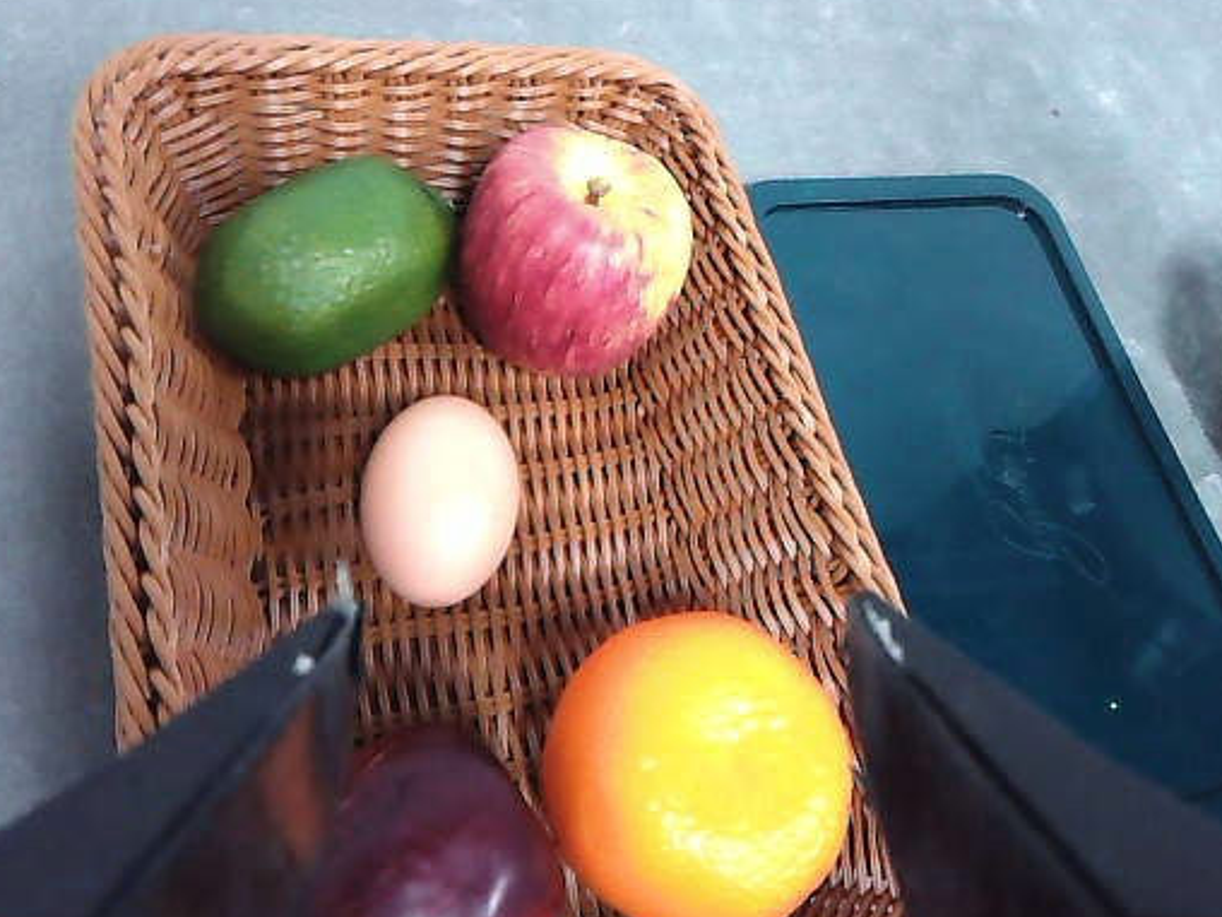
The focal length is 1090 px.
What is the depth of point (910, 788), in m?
0.105
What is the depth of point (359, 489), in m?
0.306
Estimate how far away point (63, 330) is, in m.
0.336
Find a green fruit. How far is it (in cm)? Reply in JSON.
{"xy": [325, 261], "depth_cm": 30.2}
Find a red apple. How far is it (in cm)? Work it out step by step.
Position in the image: (576, 246)
Opposite edges: (523, 367), (620, 139)
Apparent size = √((620 - 523)² + (367 - 139)²) = 248 px
Real size ≈ 7.7 cm
Depth = focal length · real size / apparent size = 1090 · 7.7 / 248 = 33.8 cm
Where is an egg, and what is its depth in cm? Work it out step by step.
Position in the image: (439, 499)
Opposite edges: (442, 395), (442, 607)
Apparent size = 607 - 395 = 212 px
Real size ≈ 6.0 cm
Depth = focal length · real size / apparent size = 1090 · 6.0 / 212 = 30.8 cm
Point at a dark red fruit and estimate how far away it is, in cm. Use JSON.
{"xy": [434, 850], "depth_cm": 23.2}
